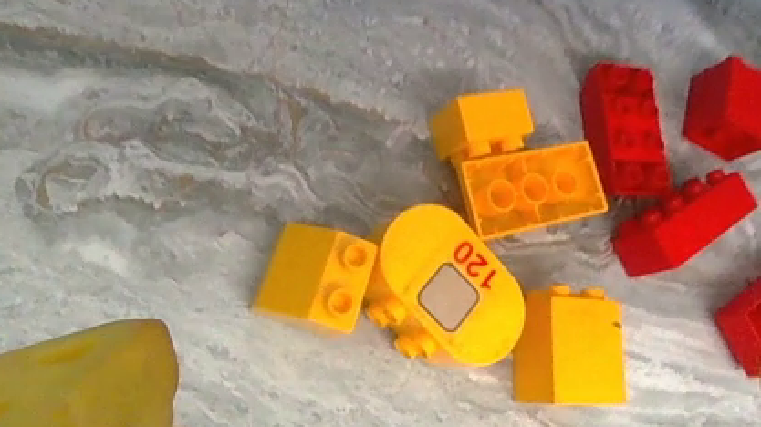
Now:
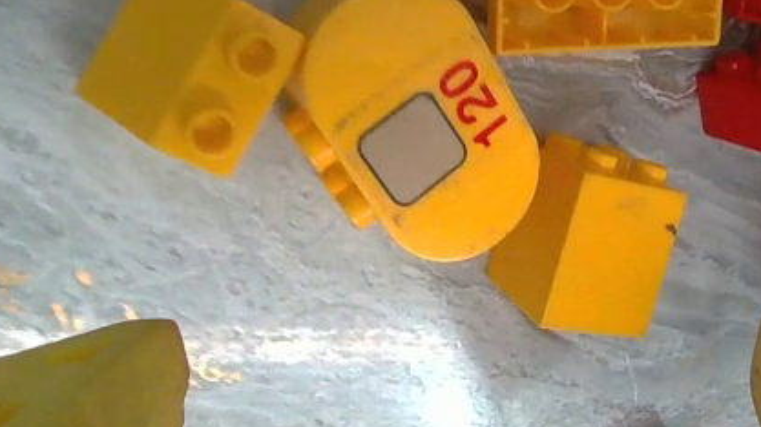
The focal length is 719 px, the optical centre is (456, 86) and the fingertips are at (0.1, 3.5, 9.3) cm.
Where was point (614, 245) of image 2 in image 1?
[584, 340]
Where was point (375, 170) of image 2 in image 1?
[430, 313]
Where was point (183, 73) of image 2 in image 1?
[318, 276]
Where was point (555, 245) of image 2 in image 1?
[547, 345]
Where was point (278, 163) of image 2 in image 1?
[367, 343]
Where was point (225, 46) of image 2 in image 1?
[339, 255]
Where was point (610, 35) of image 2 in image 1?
[542, 217]
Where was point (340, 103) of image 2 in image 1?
[403, 276]
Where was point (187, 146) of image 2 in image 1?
[329, 312]
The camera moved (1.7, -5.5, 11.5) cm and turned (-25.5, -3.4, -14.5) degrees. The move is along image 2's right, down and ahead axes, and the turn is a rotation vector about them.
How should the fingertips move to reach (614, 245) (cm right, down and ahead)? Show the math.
Match in image 1: (584, 340)
Lens distortion: small
With the camera's turn undone = (584, 340) rotated by (25.5, 3.4, 14.5) degrees = (594, 42)
Shift in y = 42 − 245 = -203 px
Pixels from centre = 42 − 86 = -44 px
Depth = (focal length × move down − pixels from centre × move ahead) ÷ shift = (719 × (-5.5) − (-44) × 11.5) ÷ (-203) = (-3954.5 − (-506)) ÷ (-203) = -3448.5 ÷ (-203) = 17.0 cm
Right of the camera = (x − centre x) × depth ÷ focal length = (614 − 456) × 17.0 ÷ 719 = 3.7 cm
Down from the camera = (y − centre y) × depth ÷ focal length = (245 − 86) × 17.0 ÷ 719 = 3.8 cm
From the fingertips = (right, down, depth) − fingertips = (3.7, 3.8, 17.0) − (0.1, 3.5, 9.3) = (3.6, 0.3, 7.7) cm
Between the fingers? no
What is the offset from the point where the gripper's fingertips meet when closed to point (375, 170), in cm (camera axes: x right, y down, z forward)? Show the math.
Match in image 1: (430, 313)
Lens distortion: small
With the camera's turn undone = (430, 313) rotated by (25.5, 3.4, 14.5) degrees = (459, -19)
Shift in y = -19 − 170 = -189 px
Pixels from centre = -19 − 86 = -105 px
Depth = (focal length × move down − pixels from centre × move ahead) ÷ shift = (719 × (-5.5) − (-105) × 11.5) ÷ (-189) = (-3954.5 − (-1207.5)) ÷ (-189) = -2747 ÷ (-189) = 14.5 cm
Right of the camera = (x − centre x) × depth ÷ focal length = (375 − 456) × 14.5 ÷ 719 = -1.6 cm
Down from the camera = (y − centre y) × depth ÷ focal length = (170 − 86) × 14.5 ÷ 719 = 1.7 cm
From the fingertips = (right, down, depth) − fingertips = (-1.6, 1.7, 14.5) − (0.1, 3.5, 9.3) = (-1.7, -1.8, 5.2) cm
Between the fingers? no
